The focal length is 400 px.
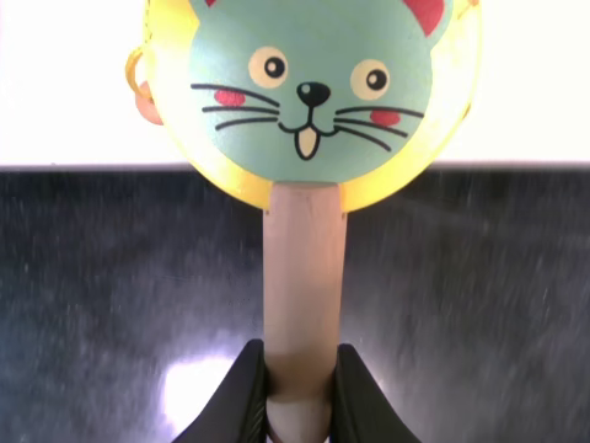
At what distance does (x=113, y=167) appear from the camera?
155 millimetres

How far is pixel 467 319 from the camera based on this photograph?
0.828 ft

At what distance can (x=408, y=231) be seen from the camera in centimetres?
25.0

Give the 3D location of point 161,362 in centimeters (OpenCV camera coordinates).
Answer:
(-7.8, 8.2, 23.5)

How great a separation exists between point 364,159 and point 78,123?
12.4 cm

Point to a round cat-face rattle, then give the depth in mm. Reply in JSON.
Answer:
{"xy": [305, 85], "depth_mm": 69}

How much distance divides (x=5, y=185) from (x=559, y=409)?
36.5 cm

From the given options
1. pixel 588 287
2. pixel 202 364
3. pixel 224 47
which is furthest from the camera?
pixel 588 287

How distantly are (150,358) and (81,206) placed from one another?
0.10 metres

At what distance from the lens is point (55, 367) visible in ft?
0.76

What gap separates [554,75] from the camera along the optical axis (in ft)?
0.55

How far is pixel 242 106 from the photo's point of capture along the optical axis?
71 millimetres

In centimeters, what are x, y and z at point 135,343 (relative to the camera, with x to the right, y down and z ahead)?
(-9.2, 7.1, 23.4)

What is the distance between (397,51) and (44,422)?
268mm

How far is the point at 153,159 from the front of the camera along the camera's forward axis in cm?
15.2

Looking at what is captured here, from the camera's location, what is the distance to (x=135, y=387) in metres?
0.23

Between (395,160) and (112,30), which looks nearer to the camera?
(395,160)
